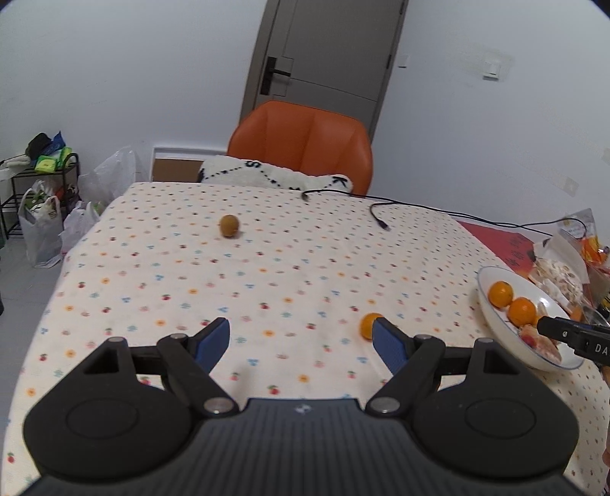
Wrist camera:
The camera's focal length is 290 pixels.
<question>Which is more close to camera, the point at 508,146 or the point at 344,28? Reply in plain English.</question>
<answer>The point at 508,146, it seems.</answer>
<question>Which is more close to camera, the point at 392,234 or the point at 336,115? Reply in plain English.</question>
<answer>The point at 392,234, it seems.</answer>
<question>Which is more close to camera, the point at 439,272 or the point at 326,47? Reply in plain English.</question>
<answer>The point at 439,272, it seems.</answer>
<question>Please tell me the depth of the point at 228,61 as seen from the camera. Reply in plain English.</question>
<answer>Approximately 130.0 centimeters.</answer>
